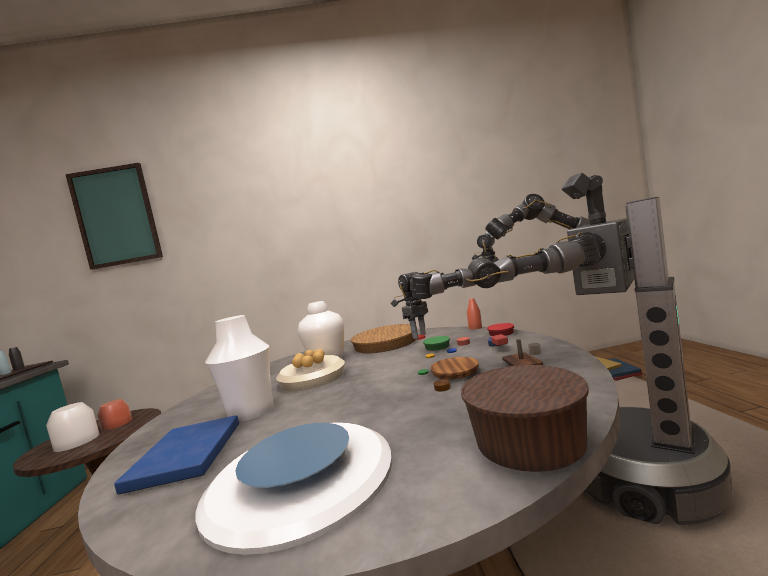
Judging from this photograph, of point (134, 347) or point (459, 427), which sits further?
point (134, 347)

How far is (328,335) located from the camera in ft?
5.674

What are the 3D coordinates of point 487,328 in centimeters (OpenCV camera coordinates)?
(49.6, 19.4, 174.0)

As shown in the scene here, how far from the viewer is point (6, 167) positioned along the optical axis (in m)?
2.795

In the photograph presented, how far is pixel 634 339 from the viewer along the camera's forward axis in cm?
336.2

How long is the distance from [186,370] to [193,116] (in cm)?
205.9

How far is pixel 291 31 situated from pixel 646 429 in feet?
11.557

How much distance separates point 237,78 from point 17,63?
5.294ft

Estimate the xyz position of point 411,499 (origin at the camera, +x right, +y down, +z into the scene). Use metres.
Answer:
(0.053, 0.407, 0.699)

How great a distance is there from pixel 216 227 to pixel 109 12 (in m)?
1.644

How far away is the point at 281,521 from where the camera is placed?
66.5 cm

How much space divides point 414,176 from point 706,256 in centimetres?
239.0

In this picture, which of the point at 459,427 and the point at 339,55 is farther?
the point at 339,55

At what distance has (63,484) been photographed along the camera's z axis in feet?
8.091

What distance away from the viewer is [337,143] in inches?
118.07

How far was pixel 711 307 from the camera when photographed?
2.894 m

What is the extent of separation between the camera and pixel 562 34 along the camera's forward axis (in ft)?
10.159

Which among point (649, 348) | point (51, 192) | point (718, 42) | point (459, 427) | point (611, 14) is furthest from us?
point (611, 14)

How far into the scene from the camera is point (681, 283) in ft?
10.235

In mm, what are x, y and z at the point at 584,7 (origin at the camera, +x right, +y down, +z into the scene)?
(1709, -2390, 3096)

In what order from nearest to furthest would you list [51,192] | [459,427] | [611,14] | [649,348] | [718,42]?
1. [459,427]
2. [649,348]
3. [718,42]
4. [51,192]
5. [611,14]

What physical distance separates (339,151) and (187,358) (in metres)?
2.131

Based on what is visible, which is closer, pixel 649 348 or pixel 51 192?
pixel 649 348
